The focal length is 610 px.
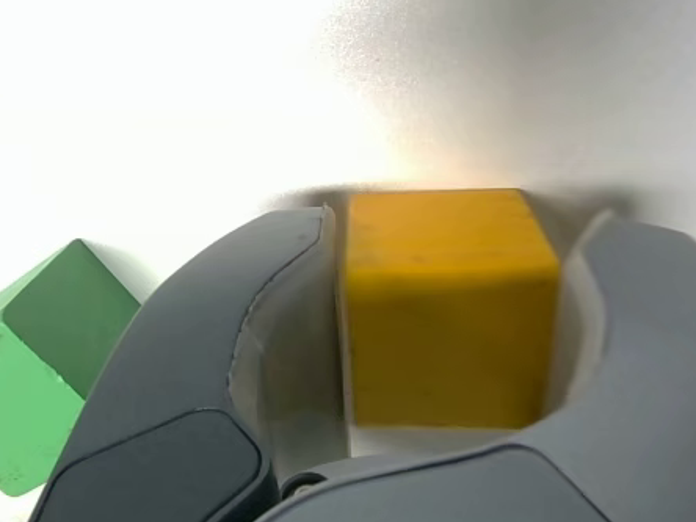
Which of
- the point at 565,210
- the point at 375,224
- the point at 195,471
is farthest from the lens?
the point at 565,210

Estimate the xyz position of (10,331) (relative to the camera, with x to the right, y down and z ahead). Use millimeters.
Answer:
(-71, 15, 125)

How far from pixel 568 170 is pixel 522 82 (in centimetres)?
2.4

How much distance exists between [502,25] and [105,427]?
111 mm

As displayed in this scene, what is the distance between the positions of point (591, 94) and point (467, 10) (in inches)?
1.33

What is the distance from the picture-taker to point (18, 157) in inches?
5.90

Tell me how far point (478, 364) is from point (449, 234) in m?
0.026

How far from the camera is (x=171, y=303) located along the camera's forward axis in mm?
92

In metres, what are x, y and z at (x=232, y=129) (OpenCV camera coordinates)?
(-0.027, -0.031, 0.145)

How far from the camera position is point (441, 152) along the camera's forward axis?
5.72 inches

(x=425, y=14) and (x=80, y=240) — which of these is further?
(x=80, y=240)

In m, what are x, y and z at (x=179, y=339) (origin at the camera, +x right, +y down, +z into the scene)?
(-0.024, 0.011, 0.085)

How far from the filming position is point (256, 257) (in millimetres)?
100

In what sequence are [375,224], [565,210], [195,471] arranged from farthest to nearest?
1. [565,210]
2. [375,224]
3. [195,471]

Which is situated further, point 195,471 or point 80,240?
point 80,240

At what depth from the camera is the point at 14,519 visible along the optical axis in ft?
0.693

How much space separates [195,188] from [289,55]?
0.133 ft

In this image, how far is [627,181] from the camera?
147 mm

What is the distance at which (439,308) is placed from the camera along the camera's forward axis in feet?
0.363

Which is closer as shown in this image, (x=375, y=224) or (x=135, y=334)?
(x=135, y=334)

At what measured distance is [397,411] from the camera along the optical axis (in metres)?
0.120

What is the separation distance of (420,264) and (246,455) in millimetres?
54

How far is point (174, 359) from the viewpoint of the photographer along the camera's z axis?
0.269 ft
